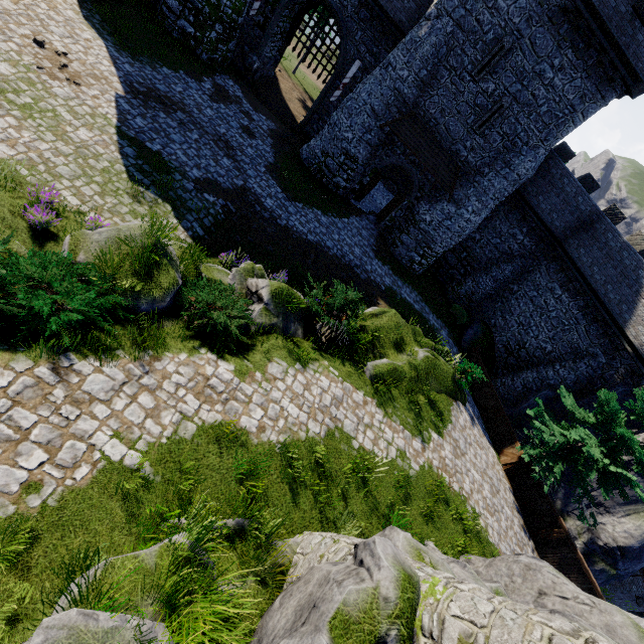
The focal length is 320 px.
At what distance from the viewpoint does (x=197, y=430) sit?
657cm

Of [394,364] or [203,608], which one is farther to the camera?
[394,364]

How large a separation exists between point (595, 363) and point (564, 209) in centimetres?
990

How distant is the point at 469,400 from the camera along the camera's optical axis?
55.8 ft

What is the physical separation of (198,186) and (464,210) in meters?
16.2

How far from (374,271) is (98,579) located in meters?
18.5

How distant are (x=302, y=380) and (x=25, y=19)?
16.9m

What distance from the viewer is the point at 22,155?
9.35 metres

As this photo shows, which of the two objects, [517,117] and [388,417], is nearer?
[388,417]

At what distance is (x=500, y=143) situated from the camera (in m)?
18.8

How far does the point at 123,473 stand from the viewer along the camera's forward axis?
529 cm

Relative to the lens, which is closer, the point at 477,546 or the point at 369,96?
the point at 477,546

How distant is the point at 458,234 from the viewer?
21.9 m

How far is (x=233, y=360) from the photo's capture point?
7.96 meters

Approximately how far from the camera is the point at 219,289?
8859 millimetres

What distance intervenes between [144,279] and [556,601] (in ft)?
38.9

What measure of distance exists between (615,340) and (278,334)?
20284 millimetres

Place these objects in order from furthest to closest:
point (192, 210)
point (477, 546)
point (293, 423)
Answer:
point (192, 210) → point (477, 546) → point (293, 423)

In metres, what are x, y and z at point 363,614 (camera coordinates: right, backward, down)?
(0.44, -3.42, 3.11)

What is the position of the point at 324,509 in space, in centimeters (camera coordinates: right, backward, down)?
(6, -745, 434)

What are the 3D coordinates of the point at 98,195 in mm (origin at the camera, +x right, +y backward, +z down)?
(-7116, -10234, -4014)

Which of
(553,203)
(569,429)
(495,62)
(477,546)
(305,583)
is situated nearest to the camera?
(305,583)

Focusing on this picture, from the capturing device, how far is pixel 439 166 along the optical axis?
19.8 m
